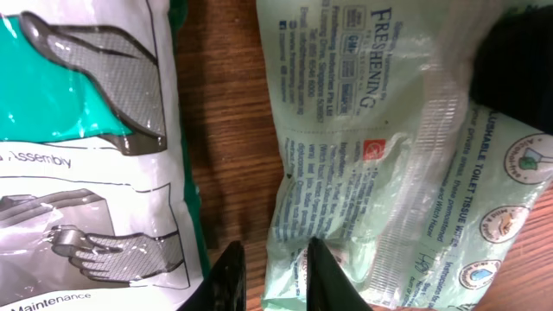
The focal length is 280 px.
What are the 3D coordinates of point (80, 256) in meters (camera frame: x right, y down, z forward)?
(-0.051, 0.026, 0.072)

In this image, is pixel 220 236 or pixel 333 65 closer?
pixel 333 65

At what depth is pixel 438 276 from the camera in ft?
0.38

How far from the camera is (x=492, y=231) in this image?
0.10m

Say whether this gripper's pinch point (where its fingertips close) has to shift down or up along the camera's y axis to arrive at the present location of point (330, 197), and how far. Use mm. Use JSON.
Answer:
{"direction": "up", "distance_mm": 19}

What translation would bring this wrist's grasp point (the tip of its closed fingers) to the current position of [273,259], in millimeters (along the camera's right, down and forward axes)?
(0, 6, 13)

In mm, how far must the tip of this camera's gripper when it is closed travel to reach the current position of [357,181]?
38

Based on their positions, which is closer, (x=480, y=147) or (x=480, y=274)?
(x=480, y=147)

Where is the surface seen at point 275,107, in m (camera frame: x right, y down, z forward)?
(0.000, -0.014, 0.081)

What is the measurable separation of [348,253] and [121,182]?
0.09 metres

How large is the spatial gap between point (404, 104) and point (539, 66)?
0.101 feet

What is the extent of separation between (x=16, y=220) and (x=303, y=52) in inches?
3.15

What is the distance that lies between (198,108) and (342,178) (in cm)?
5.1

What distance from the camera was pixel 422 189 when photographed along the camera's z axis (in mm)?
104

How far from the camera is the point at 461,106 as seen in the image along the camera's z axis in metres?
0.09

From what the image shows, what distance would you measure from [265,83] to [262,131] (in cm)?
1.5

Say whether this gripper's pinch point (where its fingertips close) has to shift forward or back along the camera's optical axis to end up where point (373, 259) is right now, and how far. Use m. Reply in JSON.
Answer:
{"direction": "forward", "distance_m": 0.024}

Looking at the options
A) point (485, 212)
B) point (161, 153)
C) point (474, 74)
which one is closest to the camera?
point (161, 153)

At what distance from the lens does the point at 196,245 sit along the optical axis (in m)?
0.08

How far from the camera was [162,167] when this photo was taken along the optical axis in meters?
0.06

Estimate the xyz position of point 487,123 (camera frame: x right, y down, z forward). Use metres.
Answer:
(0.067, -0.010, 0.088)

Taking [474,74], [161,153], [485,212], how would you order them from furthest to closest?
[485,212] > [474,74] > [161,153]

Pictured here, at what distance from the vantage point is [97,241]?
0.07m

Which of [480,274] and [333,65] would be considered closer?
[333,65]

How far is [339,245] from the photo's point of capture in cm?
11.0

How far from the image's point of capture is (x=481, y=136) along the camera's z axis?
9.1 centimetres

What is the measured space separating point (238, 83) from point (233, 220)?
0.157 feet
